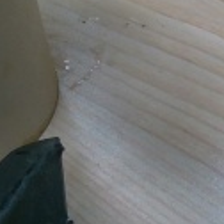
Question: What's the depth of the spot at column 223, row 84 in this frame (cm)?
Answer: 12cm

Question: distance camera the spot at column 48, row 114
In cm, please.
Answer: 12cm

Question: I'd like the distance from the camera to the spot at column 112, row 48. In cm, please.
Answer: 13cm

Question: Depth estimate for the spot at column 68, row 104, please. In cm, please.
Answer: 12cm

